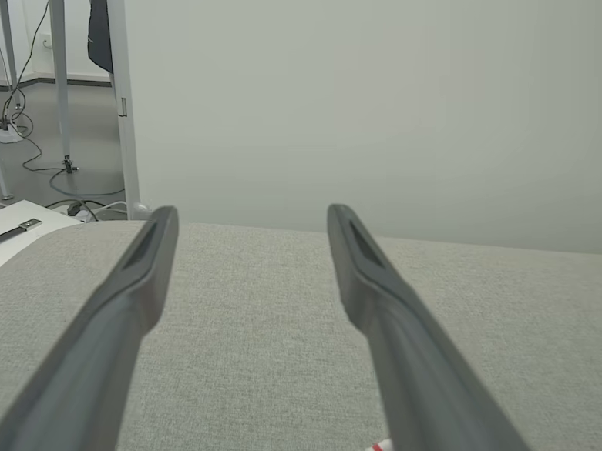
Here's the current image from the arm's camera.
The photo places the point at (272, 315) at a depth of 0.31 m.
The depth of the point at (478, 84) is 0.56 m.
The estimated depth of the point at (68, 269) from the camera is 0.34 m.
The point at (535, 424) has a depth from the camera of 0.27 m.
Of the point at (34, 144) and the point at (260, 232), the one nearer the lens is the point at (260, 232).
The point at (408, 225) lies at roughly 0.68 m from the camera.
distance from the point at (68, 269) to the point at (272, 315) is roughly 0.20 m
